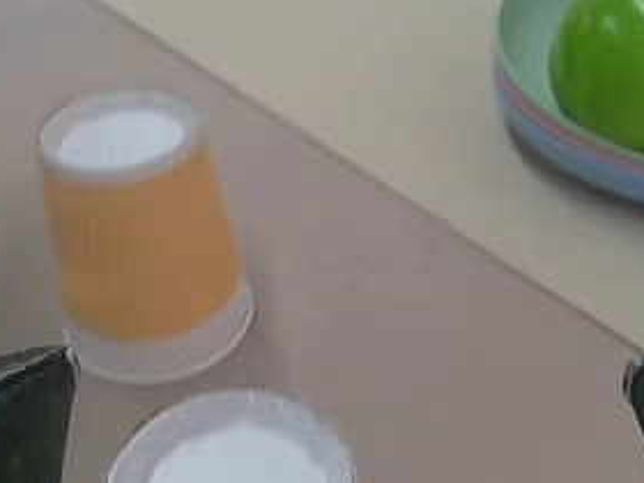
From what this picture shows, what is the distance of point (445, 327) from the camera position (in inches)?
13.53

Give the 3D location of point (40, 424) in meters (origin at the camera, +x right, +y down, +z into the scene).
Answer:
(-0.026, 0.017, 0.084)

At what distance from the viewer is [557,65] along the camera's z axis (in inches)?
15.36

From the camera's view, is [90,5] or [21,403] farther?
[90,5]

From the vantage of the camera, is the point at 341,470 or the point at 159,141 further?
the point at 159,141

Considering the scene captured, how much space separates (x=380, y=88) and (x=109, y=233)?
0.236 metres

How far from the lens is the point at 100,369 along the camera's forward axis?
324 millimetres

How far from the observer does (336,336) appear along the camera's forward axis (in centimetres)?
34.2

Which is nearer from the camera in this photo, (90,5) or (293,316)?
(293,316)

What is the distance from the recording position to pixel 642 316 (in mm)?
344

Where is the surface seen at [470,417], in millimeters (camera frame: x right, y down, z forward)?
(51, 60, 308)

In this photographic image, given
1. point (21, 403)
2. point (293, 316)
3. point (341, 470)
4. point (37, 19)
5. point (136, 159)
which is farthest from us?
point (37, 19)

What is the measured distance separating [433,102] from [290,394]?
212 mm

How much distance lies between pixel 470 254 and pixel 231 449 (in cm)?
20.7

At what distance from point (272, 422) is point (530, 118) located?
0.244 meters

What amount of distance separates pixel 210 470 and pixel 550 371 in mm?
173

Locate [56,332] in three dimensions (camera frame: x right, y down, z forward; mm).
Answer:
(-102, 35, 344)

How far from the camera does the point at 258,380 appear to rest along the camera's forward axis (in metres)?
0.324

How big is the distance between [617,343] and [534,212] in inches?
3.24

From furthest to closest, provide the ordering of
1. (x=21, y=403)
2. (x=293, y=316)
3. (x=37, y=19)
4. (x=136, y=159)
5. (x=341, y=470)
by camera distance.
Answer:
(x=37, y=19) > (x=293, y=316) > (x=136, y=159) > (x=341, y=470) > (x=21, y=403)

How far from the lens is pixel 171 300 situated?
30.7 cm

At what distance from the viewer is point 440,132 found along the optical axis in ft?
1.484

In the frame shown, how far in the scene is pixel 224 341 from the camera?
1.091ft
